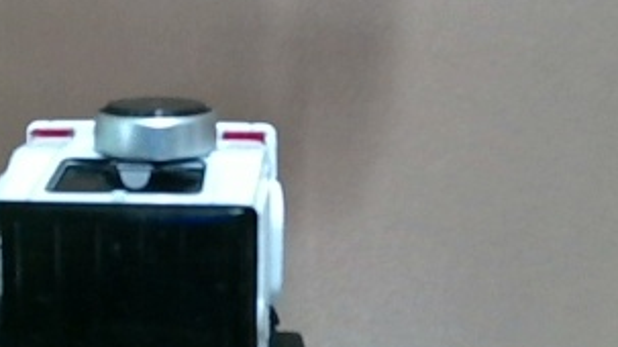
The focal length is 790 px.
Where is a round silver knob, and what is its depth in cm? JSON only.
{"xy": [139, 129], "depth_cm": 13.1}
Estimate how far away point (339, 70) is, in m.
0.182
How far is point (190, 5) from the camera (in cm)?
18.2
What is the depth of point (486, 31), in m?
0.179
